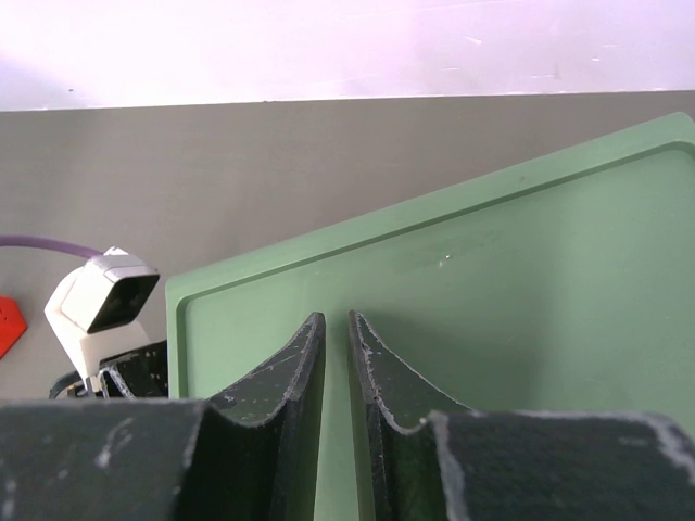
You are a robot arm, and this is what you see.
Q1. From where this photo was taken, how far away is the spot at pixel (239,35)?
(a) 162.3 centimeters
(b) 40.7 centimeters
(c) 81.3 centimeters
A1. (b) 40.7 centimeters

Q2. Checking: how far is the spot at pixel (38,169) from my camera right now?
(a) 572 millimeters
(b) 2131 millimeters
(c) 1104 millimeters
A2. (a) 572 millimeters

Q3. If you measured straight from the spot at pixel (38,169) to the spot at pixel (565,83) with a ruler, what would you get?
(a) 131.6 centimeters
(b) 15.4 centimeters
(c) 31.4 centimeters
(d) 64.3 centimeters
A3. (d) 64.3 centimeters

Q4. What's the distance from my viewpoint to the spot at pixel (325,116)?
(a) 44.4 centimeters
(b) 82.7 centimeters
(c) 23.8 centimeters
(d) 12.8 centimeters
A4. (a) 44.4 centimeters

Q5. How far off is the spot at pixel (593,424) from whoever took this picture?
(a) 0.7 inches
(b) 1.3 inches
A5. (b) 1.3 inches

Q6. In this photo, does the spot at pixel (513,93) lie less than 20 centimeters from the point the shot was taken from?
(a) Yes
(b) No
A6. (b) No

